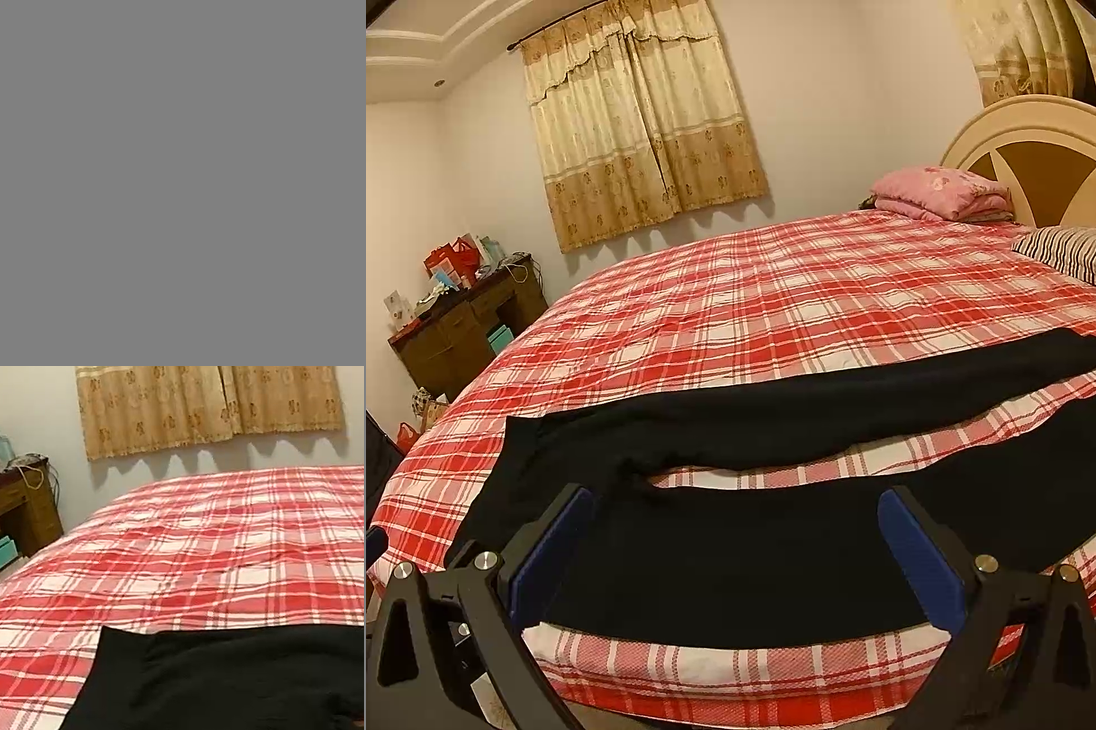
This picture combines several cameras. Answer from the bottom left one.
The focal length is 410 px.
[INFO] d_depth(the bed at pixel x=291, y=544, pixel x=247, y=707): 38cm
[INFO] foreground pick, pixel x=134, y=710 vs pixel x=8, y=385: pixel x=134, y=710
[INFO] farther object (pixel x=307, y=451 | pixel x=331, y=470): pixel x=307, y=451
[INFO] depth of pixel x=111, y=443: 246cm
